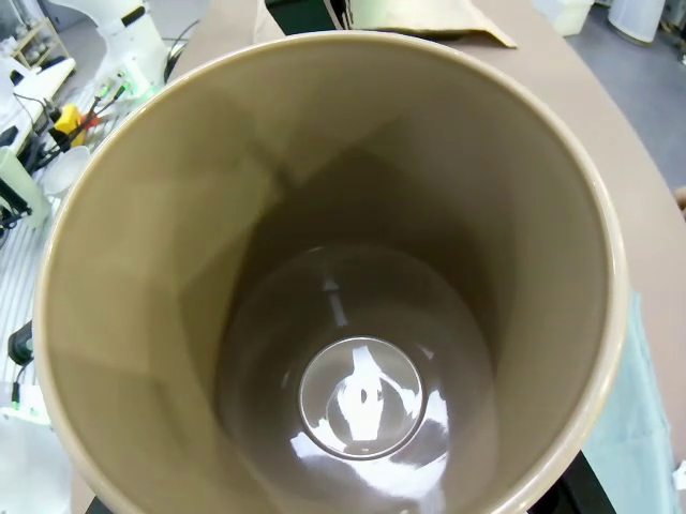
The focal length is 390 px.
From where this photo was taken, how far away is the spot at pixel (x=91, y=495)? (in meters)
Looks like 0.224 meters.
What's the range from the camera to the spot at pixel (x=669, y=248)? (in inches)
It's 10.7 inches away.
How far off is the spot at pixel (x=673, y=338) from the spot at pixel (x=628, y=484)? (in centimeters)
It's about 12.9 centimeters.
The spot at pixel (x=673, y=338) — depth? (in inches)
9.2 inches from the camera.
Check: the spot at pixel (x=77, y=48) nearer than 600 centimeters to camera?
Yes.
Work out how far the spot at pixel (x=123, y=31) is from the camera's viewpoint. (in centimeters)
58.5 centimeters from the camera.
